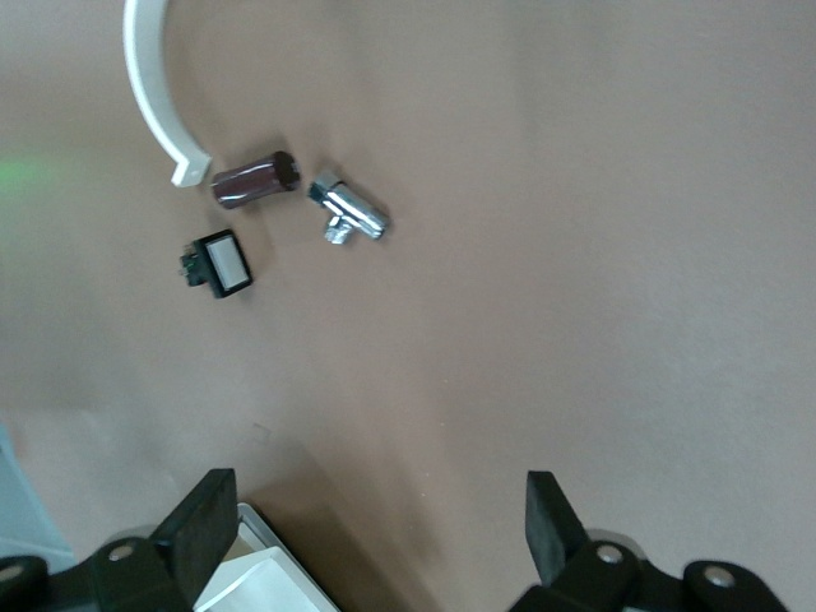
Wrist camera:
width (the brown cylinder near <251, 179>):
2.4 cm
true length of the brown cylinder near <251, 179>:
6.6 cm
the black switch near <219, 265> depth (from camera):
39.6 cm
